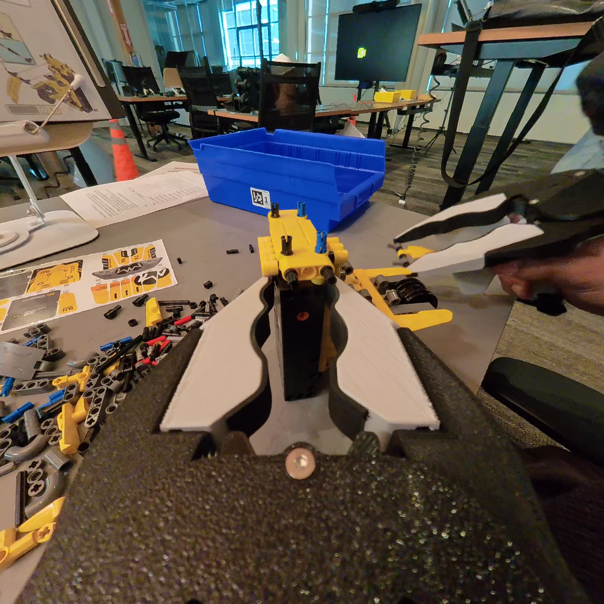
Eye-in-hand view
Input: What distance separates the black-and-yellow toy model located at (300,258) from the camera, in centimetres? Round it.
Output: 12
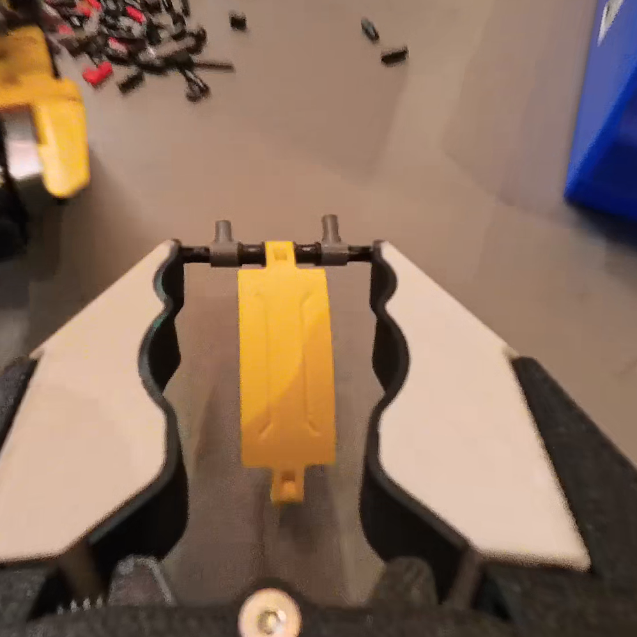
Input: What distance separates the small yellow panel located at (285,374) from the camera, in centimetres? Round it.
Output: 13
